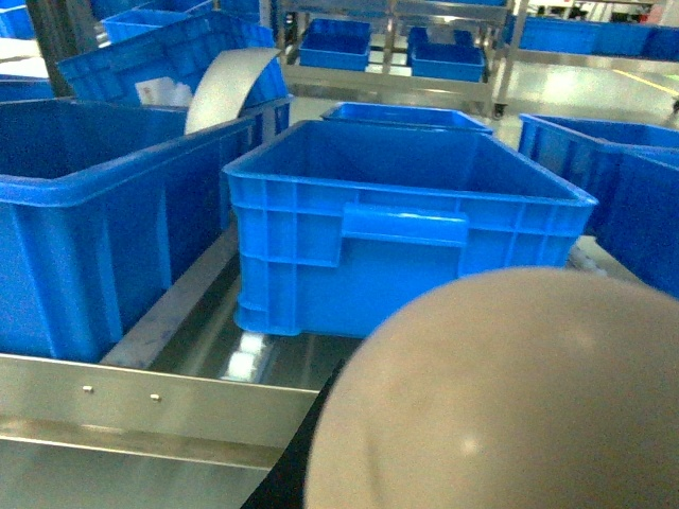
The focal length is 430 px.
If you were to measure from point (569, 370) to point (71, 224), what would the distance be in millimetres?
348

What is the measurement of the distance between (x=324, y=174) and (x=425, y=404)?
73.7cm

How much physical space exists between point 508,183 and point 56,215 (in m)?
0.50

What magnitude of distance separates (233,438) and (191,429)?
0.04 m

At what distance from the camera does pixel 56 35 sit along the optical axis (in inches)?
36.16

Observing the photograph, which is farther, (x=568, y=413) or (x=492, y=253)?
(x=492, y=253)

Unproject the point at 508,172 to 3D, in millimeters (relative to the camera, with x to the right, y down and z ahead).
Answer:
(211, -122, 566)

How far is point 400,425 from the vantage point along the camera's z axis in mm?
72

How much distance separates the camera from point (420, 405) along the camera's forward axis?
0.07m

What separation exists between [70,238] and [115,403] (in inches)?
5.82

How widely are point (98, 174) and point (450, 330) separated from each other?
0.32 meters

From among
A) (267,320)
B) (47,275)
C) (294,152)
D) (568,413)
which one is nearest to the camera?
(568,413)

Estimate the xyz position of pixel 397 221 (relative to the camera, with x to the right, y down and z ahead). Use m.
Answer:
(0.039, -0.035, 0.354)

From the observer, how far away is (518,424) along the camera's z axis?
0.203 feet

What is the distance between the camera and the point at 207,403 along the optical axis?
14.06 inches

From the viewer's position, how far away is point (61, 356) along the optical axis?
360mm

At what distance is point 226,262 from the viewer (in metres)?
0.53

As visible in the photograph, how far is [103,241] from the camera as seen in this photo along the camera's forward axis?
348 millimetres

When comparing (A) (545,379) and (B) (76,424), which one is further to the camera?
(B) (76,424)

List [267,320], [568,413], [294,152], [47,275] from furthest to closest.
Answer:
[294,152]
[267,320]
[47,275]
[568,413]

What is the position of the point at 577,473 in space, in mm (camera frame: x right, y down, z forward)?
(31, 29, 57)

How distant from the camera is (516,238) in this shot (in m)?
0.37

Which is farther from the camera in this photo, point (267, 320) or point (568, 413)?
point (267, 320)
